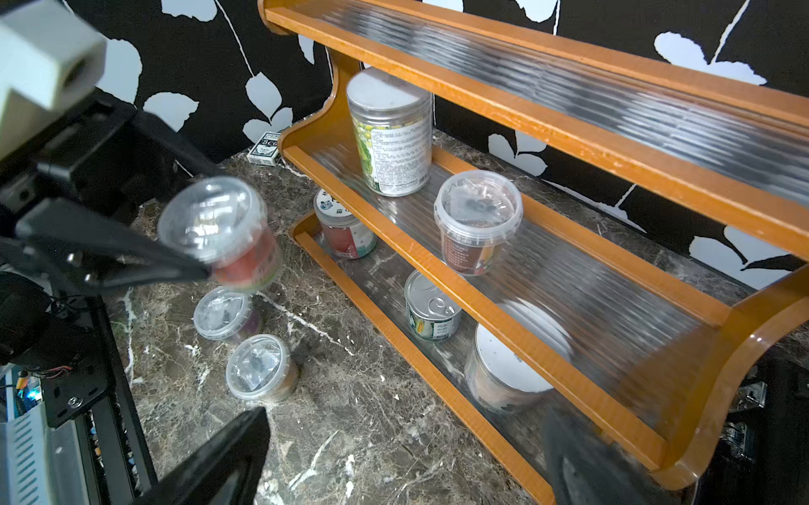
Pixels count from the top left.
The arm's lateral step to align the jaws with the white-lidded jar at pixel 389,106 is 1.3 cm left.
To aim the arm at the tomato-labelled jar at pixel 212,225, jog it 13.5 cm left and 1.9 cm up.
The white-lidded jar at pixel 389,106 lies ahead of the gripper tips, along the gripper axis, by 21.8 cm.
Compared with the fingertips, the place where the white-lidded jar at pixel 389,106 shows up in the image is higher.
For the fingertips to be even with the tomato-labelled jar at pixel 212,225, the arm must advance 12.5 cm.
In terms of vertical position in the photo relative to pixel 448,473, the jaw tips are further up.
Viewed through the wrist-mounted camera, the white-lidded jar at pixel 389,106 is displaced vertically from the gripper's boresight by 8.9 cm up.
